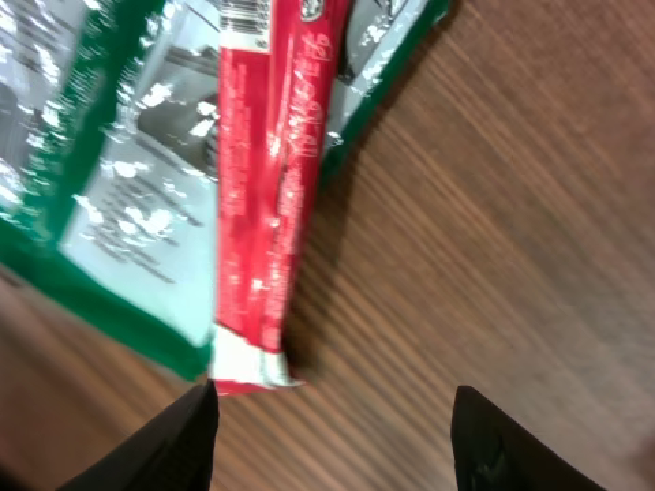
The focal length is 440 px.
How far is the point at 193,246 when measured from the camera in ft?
0.47

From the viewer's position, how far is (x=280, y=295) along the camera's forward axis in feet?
0.44

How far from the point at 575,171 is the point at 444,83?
0.141 feet

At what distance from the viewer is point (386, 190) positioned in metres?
0.13

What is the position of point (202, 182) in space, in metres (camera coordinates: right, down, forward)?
(-0.037, -0.019, 0.133)

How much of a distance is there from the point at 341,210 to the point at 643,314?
0.10 meters

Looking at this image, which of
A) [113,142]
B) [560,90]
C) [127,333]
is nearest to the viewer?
[560,90]

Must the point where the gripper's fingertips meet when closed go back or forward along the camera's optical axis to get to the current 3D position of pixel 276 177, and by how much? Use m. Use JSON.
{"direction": "forward", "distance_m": 0.027}

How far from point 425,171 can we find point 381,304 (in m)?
0.05

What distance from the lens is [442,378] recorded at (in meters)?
0.15

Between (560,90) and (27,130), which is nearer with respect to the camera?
(560,90)

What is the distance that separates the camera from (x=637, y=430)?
0.14 metres

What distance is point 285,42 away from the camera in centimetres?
10.9

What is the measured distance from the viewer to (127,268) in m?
0.15

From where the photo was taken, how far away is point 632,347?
13.2cm

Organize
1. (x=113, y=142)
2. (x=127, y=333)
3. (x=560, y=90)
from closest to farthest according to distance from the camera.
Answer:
(x=560, y=90)
(x=113, y=142)
(x=127, y=333)

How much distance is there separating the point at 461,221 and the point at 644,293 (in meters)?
0.06

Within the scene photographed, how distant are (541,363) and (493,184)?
0.06 metres

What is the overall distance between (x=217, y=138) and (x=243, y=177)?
13 millimetres

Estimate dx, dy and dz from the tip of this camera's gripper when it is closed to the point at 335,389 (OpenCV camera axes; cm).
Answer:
(0.2, 1.9, 7.0)

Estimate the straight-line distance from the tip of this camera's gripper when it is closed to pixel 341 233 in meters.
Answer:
0.06

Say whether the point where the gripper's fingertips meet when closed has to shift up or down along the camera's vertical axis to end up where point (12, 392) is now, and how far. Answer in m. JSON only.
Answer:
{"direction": "down", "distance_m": 0.036}

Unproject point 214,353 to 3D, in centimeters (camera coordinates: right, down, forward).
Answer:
(-3.8, 3.7, 15.0)

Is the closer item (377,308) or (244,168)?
(244,168)

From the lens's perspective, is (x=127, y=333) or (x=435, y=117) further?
(x=127, y=333)

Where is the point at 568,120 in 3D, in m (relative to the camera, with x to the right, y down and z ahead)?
(0.064, -0.033, 0.115)

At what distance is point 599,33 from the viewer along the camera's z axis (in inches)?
4.21
